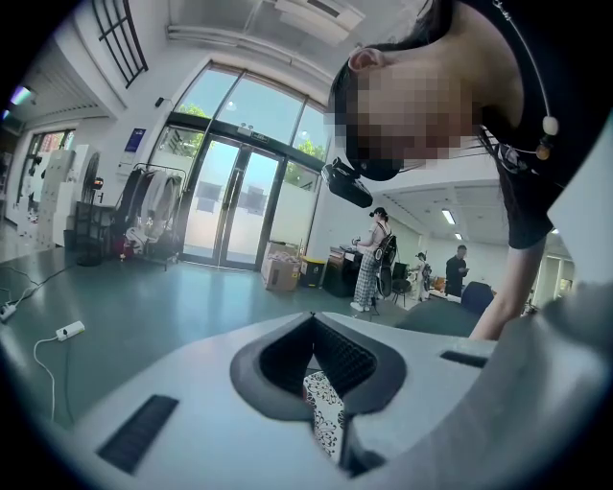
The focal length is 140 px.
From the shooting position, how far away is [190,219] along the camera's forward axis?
2124 millimetres

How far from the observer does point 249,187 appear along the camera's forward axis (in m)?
2.512

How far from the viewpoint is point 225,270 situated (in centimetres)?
236.6

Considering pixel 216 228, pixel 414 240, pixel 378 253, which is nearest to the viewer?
pixel 378 253

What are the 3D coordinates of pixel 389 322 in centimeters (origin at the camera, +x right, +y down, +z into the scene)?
(124.0, 116.9, 183.5)

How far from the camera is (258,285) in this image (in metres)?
2.170

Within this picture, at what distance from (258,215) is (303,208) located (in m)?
0.963

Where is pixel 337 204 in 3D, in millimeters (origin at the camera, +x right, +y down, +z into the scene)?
(682, -899, 3109)

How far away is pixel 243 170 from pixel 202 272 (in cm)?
193.2

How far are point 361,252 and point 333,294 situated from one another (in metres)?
0.890

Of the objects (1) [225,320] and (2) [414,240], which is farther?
(2) [414,240]

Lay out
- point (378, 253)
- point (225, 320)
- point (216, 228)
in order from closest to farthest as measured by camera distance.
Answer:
point (225, 320) < point (378, 253) < point (216, 228)

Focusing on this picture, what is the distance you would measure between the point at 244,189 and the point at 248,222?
2.089ft

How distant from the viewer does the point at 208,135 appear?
1.987m

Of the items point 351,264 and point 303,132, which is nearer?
point 351,264

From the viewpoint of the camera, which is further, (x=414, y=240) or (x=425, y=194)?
(x=414, y=240)

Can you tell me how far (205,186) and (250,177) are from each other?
0.835m

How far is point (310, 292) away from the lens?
235.0 cm

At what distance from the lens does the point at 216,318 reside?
44.06 inches

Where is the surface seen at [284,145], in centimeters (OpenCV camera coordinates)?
(-46.1, -205.5, 261.3)

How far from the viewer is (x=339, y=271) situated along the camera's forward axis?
243.7 cm

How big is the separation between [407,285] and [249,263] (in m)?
3.847

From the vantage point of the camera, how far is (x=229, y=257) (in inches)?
99.29
